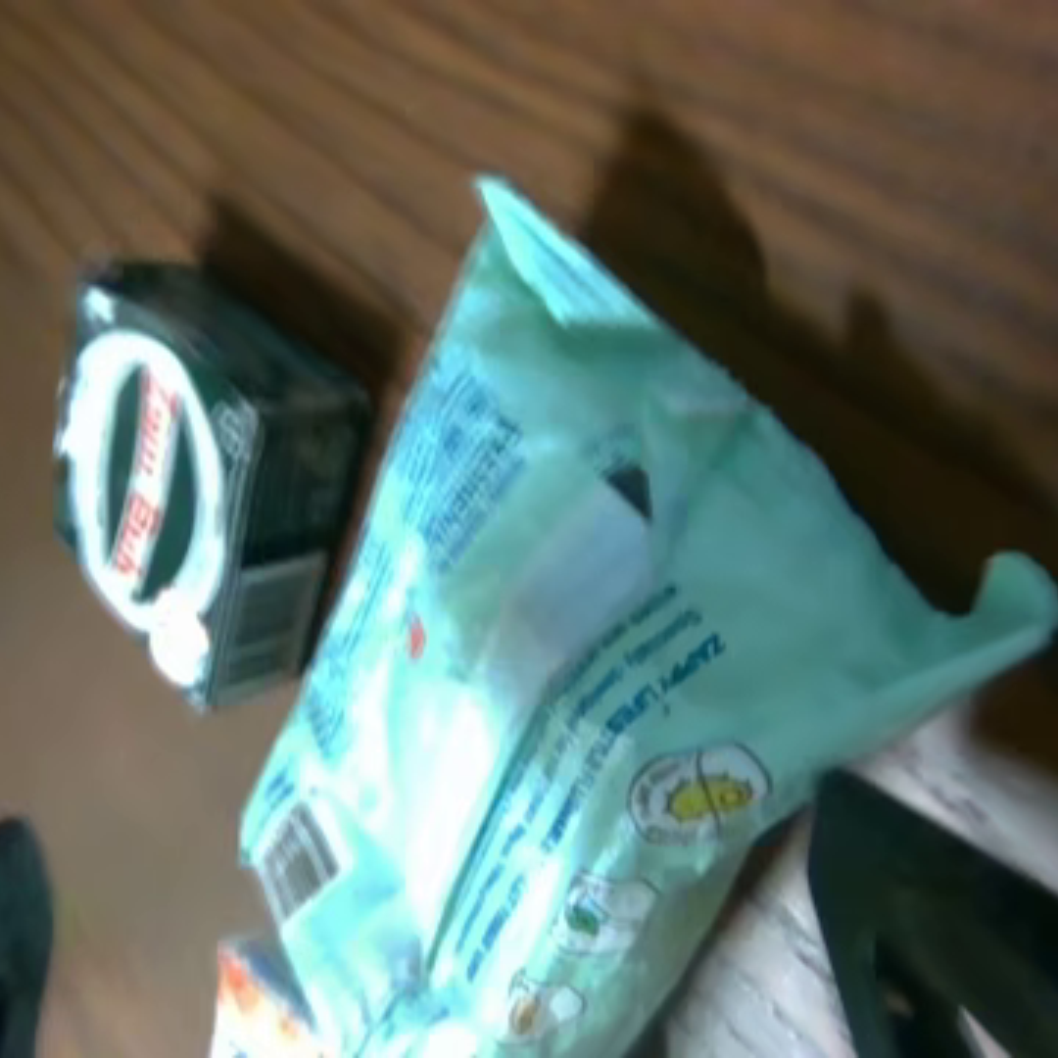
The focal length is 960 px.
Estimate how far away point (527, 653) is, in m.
0.099
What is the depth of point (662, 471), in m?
0.094
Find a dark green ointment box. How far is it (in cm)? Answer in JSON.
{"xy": [213, 421], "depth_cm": 15.5}
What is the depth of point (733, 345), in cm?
11.4
